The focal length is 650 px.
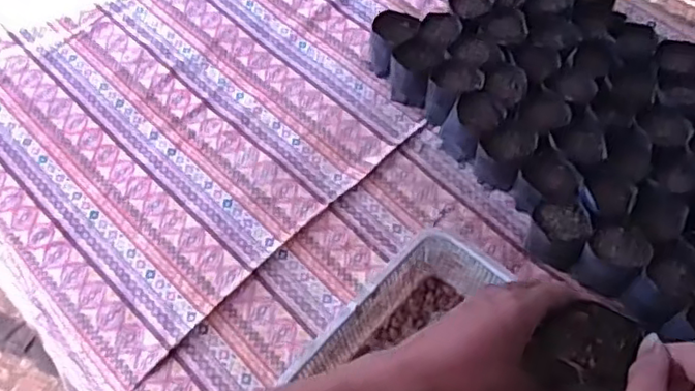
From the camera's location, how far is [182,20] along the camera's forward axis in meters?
0.99

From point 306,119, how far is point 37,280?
0.40m

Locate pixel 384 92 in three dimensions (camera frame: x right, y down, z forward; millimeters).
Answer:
(52, -145, 922)

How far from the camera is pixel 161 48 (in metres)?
0.97

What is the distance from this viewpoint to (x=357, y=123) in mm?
890

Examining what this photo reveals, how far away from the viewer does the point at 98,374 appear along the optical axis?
0.75m

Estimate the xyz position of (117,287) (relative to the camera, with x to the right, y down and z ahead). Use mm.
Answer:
(-274, 109, 778)

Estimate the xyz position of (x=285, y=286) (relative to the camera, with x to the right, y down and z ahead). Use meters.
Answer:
(-0.073, 0.107, 0.776)

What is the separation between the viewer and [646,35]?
877 mm

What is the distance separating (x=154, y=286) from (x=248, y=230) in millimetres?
129

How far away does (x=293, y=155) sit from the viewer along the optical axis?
867 millimetres

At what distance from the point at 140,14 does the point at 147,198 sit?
0.33 metres

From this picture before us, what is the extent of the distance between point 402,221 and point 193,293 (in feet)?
0.88

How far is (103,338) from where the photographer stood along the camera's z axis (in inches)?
29.50

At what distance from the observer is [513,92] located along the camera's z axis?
0.83 metres

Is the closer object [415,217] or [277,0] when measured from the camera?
[415,217]

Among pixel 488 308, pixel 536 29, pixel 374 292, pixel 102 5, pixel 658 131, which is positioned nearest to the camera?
pixel 488 308

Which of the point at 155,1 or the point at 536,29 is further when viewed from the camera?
the point at 155,1

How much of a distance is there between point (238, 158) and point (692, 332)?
0.57 m

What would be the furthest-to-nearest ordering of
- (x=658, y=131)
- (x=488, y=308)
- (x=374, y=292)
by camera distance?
(x=658, y=131), (x=374, y=292), (x=488, y=308)

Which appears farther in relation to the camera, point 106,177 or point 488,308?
point 106,177

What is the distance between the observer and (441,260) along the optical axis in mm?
755

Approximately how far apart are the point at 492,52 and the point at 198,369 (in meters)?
0.54
